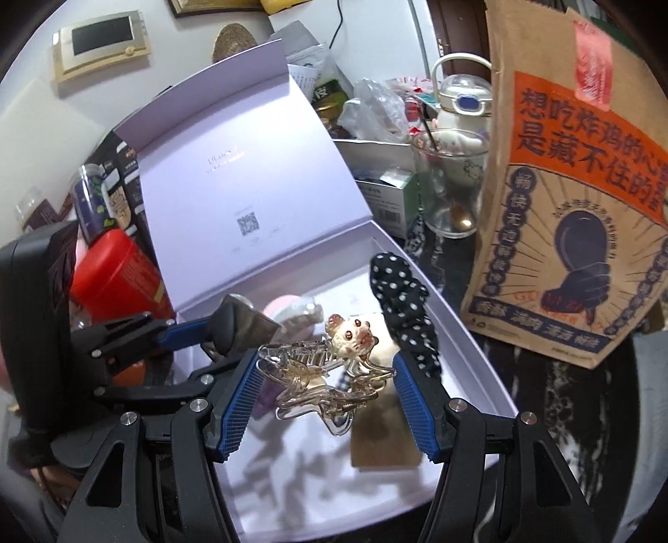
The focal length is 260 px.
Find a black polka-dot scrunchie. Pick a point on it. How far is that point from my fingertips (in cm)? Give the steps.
Where the fingertips would meet: pixel (331, 356), depth ≈ 12.9 cm
Black polka-dot scrunchie: pixel (400, 293), depth ≈ 14.1 cm
Forward = object depth - fingertip depth = 14.1 - 12.9 = 1.2 cm
Right of the fingertips ≈ 3.9 cm
Down from the fingertips ≈ -3.2 cm
Total distance = √(forward² + right² + down²) = √(1.2² + 3.9² + (-3.2)²) = 5.2 cm
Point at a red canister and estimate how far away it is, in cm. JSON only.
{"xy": [117, 283], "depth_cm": 19.9}
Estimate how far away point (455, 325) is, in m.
0.155
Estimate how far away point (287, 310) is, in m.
0.197
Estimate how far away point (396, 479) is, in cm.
14.2
